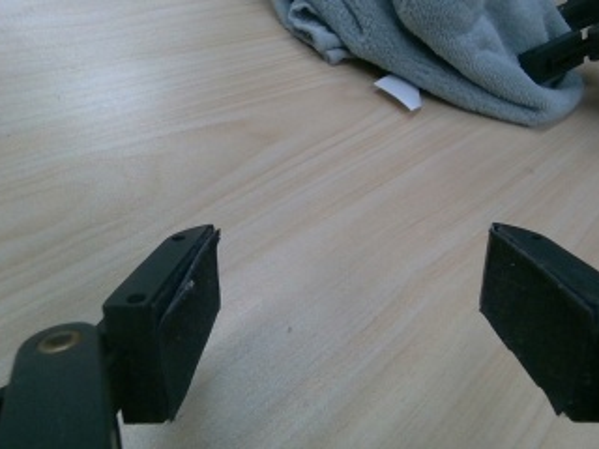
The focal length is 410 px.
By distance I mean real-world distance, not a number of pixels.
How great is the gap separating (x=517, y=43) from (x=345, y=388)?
26.5 cm

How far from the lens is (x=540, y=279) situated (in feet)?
0.251

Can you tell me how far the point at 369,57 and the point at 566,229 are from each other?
15.5cm

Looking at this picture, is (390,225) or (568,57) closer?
(390,225)

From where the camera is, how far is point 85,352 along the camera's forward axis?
2.48 inches

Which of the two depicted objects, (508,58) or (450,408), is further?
(508,58)

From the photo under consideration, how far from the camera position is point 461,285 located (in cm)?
17.2

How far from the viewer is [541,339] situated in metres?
0.077

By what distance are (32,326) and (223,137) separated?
0.111m

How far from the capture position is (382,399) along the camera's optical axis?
0.136m

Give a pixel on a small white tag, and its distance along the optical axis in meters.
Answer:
(397,90), 0.252 meters

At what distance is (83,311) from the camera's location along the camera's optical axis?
135 millimetres

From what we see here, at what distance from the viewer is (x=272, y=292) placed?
6.01 inches

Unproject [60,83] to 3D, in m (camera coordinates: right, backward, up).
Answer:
(-0.113, -0.196, 0.067)

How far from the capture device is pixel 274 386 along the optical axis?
0.435ft

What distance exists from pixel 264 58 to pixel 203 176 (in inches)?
4.15

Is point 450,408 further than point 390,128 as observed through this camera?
No

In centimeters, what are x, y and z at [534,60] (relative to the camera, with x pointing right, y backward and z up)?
(16.0, -26.9, 11.1)
